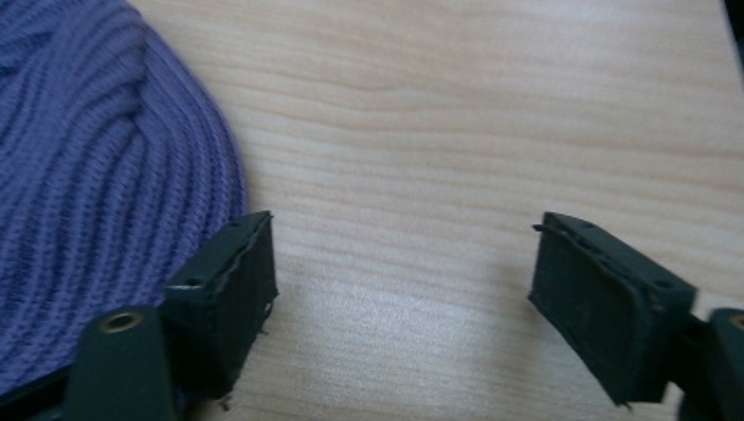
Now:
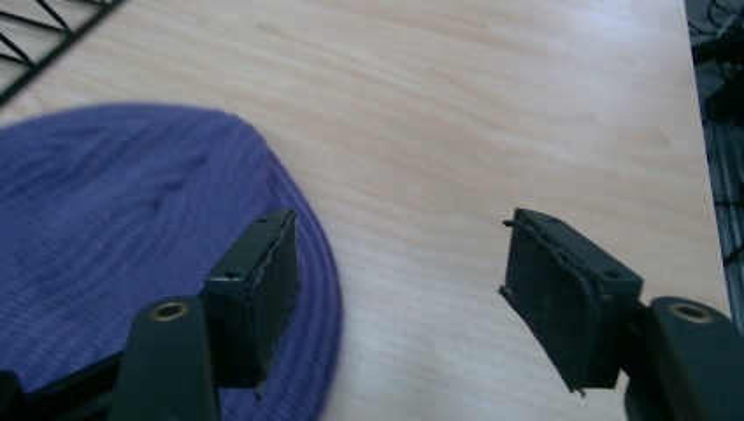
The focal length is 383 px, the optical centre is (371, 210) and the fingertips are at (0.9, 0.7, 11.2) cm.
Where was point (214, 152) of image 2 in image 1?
[62, 24]
